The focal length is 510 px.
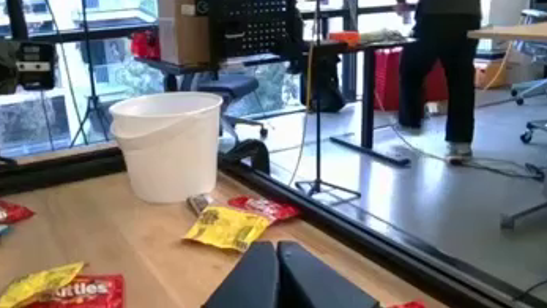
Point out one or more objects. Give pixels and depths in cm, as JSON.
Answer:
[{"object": "person", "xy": [446, 19], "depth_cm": 317.5}]

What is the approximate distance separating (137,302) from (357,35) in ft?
9.10

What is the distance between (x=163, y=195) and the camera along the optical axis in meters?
0.63

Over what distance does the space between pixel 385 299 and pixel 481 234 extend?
85.85 inches

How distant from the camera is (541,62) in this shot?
4.94m

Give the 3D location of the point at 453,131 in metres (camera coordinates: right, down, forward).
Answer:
(1.180, -0.141, 3.496)

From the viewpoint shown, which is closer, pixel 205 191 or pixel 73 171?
pixel 205 191

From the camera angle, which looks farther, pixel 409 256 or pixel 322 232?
pixel 322 232

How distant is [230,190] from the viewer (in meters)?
0.67

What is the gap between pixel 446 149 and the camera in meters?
3.61

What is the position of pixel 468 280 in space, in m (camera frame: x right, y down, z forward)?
(0.159, 0.103, 0.426)

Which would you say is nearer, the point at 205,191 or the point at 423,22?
the point at 205,191

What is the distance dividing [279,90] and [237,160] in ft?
9.96

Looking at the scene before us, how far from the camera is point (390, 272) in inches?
18.43

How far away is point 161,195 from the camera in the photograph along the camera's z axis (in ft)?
2.07

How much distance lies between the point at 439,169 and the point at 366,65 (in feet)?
2.62

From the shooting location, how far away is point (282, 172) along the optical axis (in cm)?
319.2

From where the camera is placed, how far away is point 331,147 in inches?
146.90
